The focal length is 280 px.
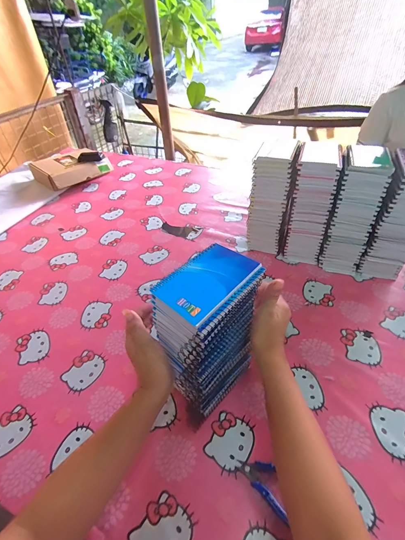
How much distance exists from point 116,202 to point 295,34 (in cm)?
125.0

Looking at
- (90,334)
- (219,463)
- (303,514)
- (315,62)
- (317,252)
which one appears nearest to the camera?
(303,514)

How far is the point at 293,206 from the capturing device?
2.270ft

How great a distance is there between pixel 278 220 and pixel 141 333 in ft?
1.678

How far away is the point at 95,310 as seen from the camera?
702 mm

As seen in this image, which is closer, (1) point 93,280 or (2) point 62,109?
(1) point 93,280

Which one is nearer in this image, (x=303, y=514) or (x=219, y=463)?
(x=303, y=514)

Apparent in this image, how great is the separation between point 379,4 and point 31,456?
6.625ft

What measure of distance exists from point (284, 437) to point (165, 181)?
1.059 metres

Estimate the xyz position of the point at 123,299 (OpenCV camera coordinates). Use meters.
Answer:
(-0.204, 0.073, 0.721)

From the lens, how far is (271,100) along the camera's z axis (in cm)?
155.3

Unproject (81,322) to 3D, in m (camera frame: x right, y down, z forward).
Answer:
(-0.292, 0.123, 0.678)

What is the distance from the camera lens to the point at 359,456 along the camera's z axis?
18.53 inches

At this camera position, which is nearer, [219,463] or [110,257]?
[219,463]

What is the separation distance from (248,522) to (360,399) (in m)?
0.281

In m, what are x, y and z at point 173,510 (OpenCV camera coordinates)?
(-0.043, 0.351, 0.431)

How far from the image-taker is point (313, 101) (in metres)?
1.481

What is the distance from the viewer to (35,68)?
158.6 centimetres

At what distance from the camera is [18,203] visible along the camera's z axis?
42.59 inches

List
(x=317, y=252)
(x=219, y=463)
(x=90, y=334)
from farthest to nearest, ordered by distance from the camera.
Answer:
(x=317, y=252) → (x=90, y=334) → (x=219, y=463)

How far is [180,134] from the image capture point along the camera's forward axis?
5.859 feet

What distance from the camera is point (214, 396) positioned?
49.1 centimetres

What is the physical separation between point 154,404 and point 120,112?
6.918ft
